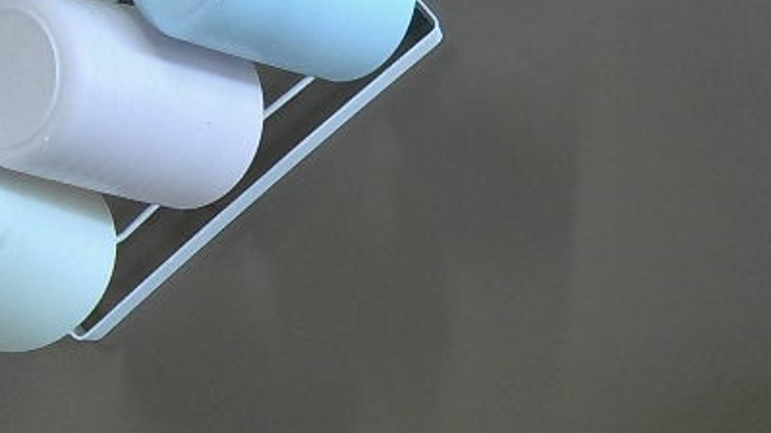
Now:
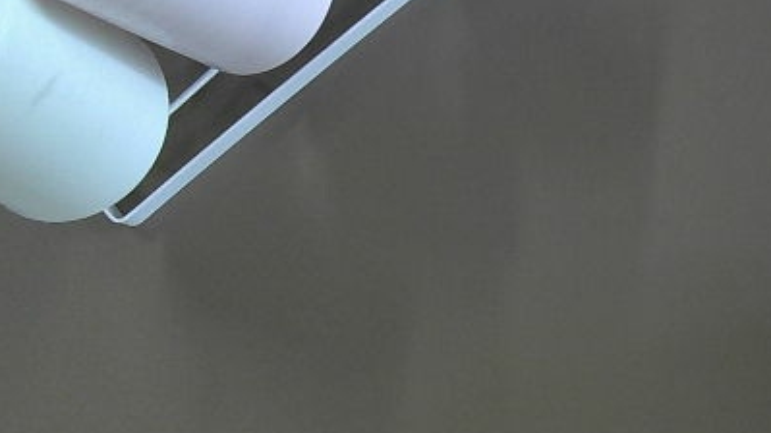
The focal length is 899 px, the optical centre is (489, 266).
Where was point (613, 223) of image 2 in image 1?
[537, 320]
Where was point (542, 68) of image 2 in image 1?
[466, 181]
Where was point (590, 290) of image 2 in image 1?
[518, 384]
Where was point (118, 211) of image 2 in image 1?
[82, 330]
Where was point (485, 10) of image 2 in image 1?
[413, 130]
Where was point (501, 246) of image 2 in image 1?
[435, 346]
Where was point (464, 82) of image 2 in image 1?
[396, 196]
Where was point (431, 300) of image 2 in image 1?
[372, 399]
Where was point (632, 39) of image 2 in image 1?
[548, 151]
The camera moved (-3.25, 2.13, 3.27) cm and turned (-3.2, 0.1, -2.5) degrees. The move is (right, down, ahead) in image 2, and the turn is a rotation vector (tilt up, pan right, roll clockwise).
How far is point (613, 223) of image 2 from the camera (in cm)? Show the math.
In image 1: (537, 320)
Lens distortion: small
Corrected for the turn = (537, 320) rotated by (3.2, -0.1, 2.5) degrees = (534, 272)
Parallax in x = 534 − 613 = -79 px
Pixels from centre = 534 − 489 = 45 px
Depth = (focal length × move right − pixels from centre × move ahead) / parallax = (899 × (-3.25) − 45 × 3.27) / (-79) = (-2921.75 − 147.15) / (-79) = -3068.9 / (-79) = 38.8 cm
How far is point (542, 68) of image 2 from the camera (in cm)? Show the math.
In image 1: (466, 181)
Lens distortion: small
Corrected for the turn = (466, 181) rotated by (3.2, -0.1, 2.5) degrees = (469, 129)
Parallax in x = 469 − 542 = -73 px
Pixels from centre = 469 − 489 = -20 px
Depth = (focal length × move right − pixels from centre × move ahead) / parallax = (899 × (-3.25) − (-20) × 3.27) / (-73) = (-2921.75 − (-65.4)) / (-73) = -2856.35 / (-73) = 39.1 cm
